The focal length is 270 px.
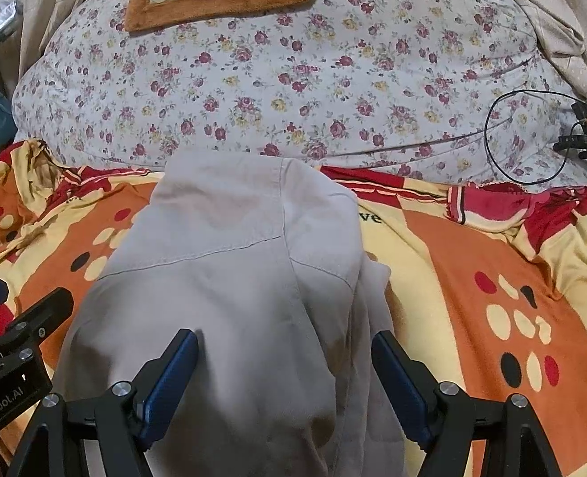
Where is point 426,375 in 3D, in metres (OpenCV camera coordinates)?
(0.046, 0.045, 0.077)

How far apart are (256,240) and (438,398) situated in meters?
0.13

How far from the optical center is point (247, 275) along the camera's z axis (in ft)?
0.47

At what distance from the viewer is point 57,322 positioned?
0.339 feet

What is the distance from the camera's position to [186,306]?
13.3cm

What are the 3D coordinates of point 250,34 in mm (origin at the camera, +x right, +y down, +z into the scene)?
(-74, -382, 404)

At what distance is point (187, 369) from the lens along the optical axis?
0.09 metres

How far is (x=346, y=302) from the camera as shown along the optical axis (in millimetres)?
131

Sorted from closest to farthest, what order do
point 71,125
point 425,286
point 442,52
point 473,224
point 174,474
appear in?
point 174,474
point 425,286
point 473,224
point 442,52
point 71,125

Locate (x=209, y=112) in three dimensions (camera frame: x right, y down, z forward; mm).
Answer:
(-145, -224, 430)

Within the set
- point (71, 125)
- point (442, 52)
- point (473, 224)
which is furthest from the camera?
point (71, 125)

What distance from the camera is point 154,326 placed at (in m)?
0.12

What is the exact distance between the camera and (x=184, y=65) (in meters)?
0.42

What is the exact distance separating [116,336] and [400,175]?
45.4 cm

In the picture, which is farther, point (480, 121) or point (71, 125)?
point (71, 125)

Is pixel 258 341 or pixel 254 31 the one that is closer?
pixel 258 341

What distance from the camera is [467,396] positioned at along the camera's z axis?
0.06m

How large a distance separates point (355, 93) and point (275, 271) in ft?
1.29

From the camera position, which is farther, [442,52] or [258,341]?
[442,52]

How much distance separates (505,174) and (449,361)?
39.5 centimetres

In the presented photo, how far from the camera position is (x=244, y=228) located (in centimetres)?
18.2

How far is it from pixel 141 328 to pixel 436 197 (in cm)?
43.5

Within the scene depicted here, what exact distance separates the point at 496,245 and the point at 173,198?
0.40m
